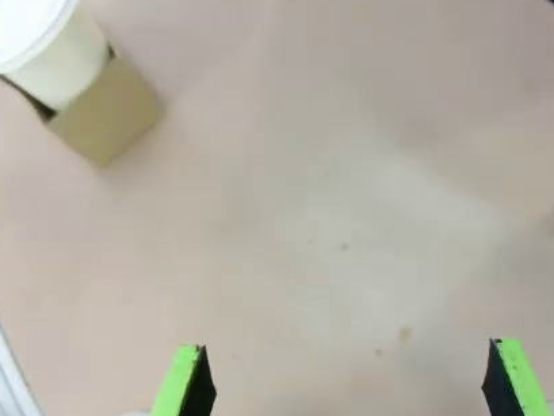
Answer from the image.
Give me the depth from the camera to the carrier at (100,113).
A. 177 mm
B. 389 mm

B.

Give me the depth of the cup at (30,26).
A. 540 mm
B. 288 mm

B.

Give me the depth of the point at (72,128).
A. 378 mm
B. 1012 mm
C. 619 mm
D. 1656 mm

A.

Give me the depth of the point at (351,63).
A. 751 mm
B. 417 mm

B.

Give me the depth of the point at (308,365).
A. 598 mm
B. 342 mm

B.

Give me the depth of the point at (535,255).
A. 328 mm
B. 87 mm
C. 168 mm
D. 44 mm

A.

